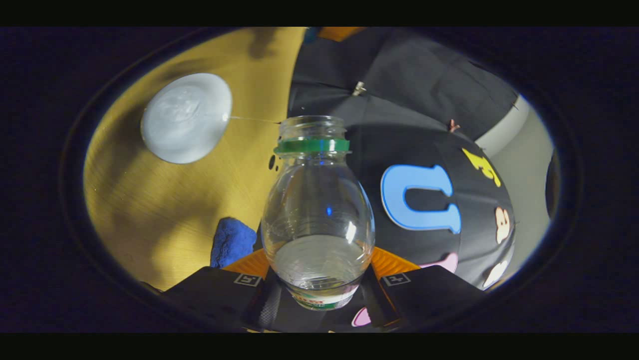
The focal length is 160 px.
* **estimated depth of the spot at pixel (334, 291):** 7.9 cm
* **the spot at pixel (263, 267) or the spot at pixel (352, 119) in front:** the spot at pixel (263, 267)
* **the spot at pixel (398, 137) depth (from camera):** 45.5 cm
* **the spot at pixel (263, 267) to the spot at pixel (339, 180) dist:** 8.2 cm
* **the spot at pixel (339, 180) distance from viewpoint:** 7.8 cm
* **the spot at pixel (398, 137) / the spot at pixel (411, 143) distance:** 5.2 cm
* **the spot at pixel (455, 198) distance from viewpoint:** 42.5 cm
* **straight-line distance the spot at pixel (352, 119) to the spot at pixel (455, 198):** 49.4 cm
